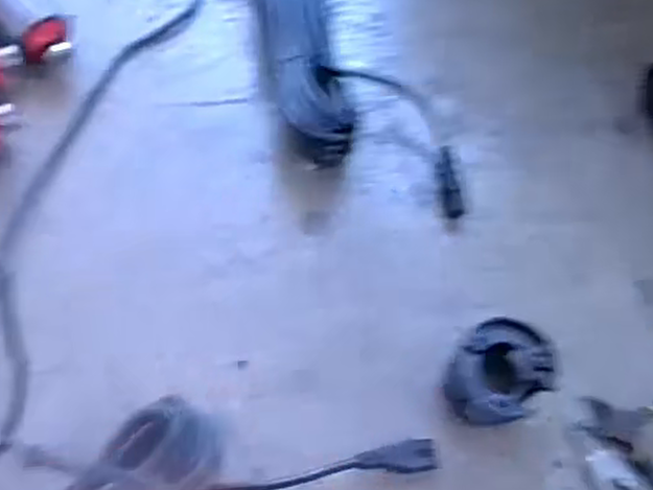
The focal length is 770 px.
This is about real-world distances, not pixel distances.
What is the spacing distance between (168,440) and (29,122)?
30.9 centimetres

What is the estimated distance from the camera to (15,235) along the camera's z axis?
2.065 ft

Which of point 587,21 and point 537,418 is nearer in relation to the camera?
point 537,418

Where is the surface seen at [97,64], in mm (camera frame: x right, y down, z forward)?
(-210, -166, 702)

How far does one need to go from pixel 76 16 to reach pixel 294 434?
44.3 centimetres

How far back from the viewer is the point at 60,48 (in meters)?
0.67

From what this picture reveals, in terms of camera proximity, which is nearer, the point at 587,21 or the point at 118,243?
the point at 118,243

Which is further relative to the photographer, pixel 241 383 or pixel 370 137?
pixel 370 137

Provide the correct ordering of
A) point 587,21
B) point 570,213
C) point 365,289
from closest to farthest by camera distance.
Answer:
point 365,289 → point 570,213 → point 587,21

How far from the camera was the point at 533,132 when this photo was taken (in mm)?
742

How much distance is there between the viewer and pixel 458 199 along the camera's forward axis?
68.3 centimetres

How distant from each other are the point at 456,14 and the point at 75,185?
41.1 centimetres

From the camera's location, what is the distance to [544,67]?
30.16 inches

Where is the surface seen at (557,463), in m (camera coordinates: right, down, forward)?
(0.184, 0.174, 0.623)

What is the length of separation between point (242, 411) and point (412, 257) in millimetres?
194

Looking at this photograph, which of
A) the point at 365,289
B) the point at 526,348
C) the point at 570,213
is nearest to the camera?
the point at 526,348

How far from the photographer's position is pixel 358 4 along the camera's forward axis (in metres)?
0.78

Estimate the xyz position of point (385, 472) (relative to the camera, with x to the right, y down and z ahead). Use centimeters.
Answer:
(4.4, 17.0, 57.8)

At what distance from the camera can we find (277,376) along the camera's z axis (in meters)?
0.62

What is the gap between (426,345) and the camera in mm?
637

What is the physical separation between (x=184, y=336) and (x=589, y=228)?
379 mm

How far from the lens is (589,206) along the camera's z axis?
724mm

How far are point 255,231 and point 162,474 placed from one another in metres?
0.23
